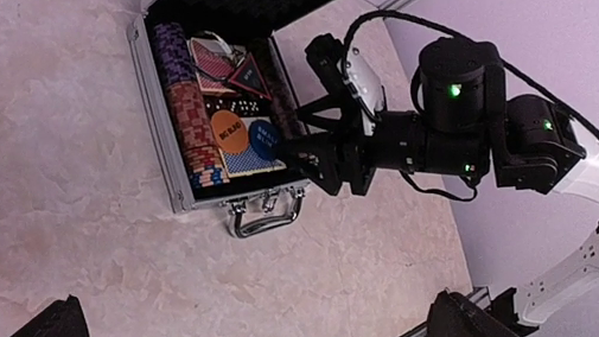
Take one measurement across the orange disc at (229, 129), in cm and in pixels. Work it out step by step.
Real size ≈ 4.7 cm
Endpoints: (223, 110), (237, 153)
Size in pixels = √((237 − 223)² + (153 − 110)²) = 45 px
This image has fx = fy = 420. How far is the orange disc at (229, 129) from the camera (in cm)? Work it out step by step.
Distance from the camera = focal length × real size / size in pixels = 420 × 4.7 / 45 = 43.9 cm
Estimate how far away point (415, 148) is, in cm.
34.9
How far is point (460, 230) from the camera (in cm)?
84.1
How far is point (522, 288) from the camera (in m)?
0.522
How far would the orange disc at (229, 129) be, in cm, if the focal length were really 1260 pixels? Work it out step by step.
Distance from the camera = focal length × real size / size in pixels = 1260 × 4.7 / 45 = 131.6 cm
